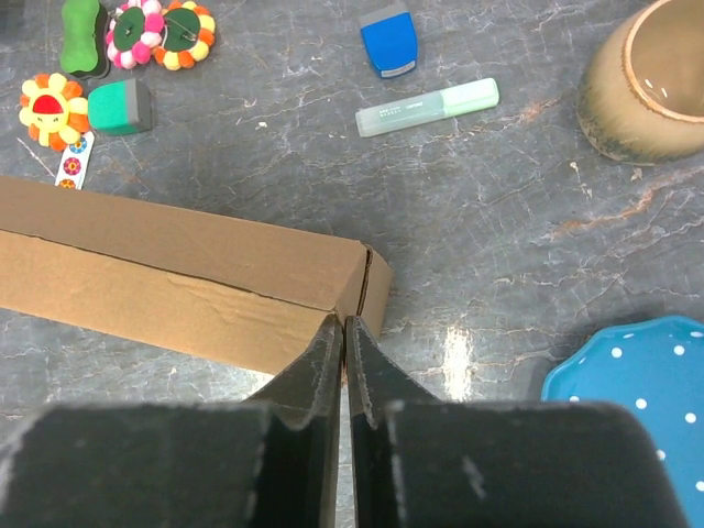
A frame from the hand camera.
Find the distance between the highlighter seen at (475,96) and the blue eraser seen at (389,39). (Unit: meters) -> 0.086
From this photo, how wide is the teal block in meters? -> 0.057
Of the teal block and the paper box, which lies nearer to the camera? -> paper box
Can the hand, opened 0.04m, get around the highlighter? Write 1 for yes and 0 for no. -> 1
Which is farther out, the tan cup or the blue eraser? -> blue eraser
